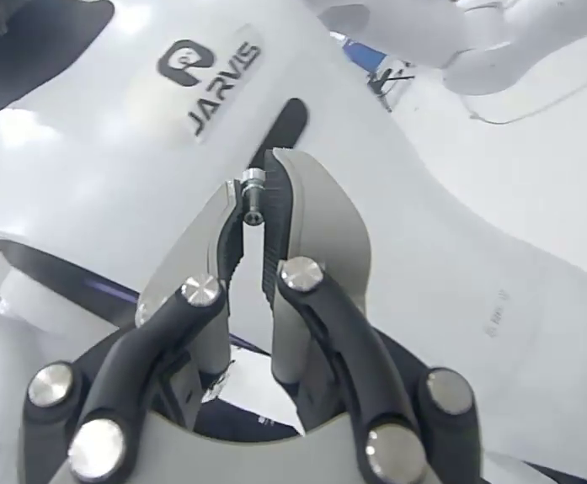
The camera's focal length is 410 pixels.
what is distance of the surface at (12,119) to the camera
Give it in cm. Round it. 26 centimetres
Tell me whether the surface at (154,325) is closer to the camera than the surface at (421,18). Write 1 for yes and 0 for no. 1
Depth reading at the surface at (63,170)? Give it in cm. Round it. 23 centimetres
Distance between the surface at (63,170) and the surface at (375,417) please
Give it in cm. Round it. 24 centimetres
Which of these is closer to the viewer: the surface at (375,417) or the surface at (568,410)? the surface at (375,417)
